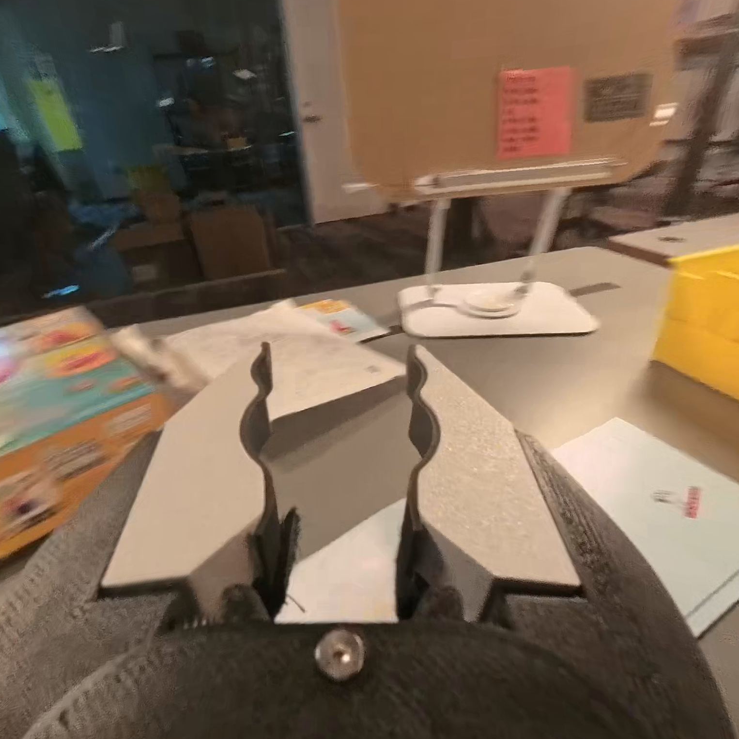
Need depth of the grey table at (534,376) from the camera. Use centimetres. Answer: It's 40.7 cm away.
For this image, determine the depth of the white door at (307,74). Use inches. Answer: The depth is 136.4 in.
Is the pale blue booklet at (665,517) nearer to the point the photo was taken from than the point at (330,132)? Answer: Yep
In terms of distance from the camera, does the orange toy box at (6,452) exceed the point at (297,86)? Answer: Nope
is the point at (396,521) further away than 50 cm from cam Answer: Nope
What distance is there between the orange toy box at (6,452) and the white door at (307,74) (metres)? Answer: Around 4.140 m, point to point.
